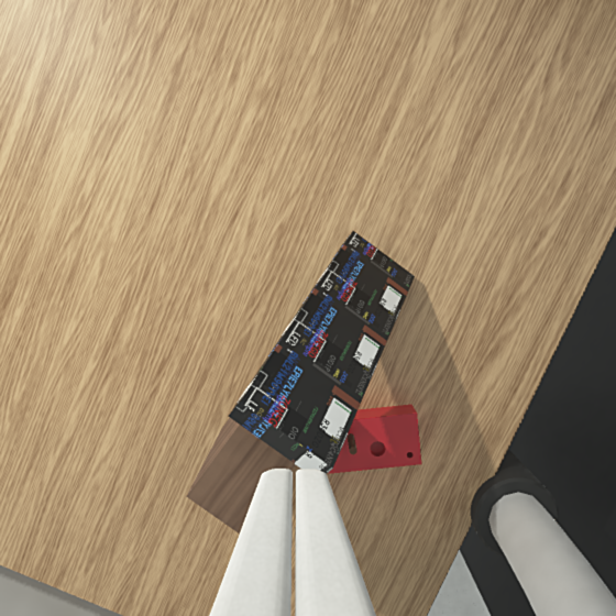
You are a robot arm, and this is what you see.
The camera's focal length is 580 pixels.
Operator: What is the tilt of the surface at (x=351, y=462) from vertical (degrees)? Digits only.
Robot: 90
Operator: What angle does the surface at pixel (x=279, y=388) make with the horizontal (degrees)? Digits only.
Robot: 54
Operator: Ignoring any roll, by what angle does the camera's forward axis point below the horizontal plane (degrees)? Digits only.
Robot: 84
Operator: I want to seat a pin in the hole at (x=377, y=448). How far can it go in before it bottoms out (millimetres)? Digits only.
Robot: 11
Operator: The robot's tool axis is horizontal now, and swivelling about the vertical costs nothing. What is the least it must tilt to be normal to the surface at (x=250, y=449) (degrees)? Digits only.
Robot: 90
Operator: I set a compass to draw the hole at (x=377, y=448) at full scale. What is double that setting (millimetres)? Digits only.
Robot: 16
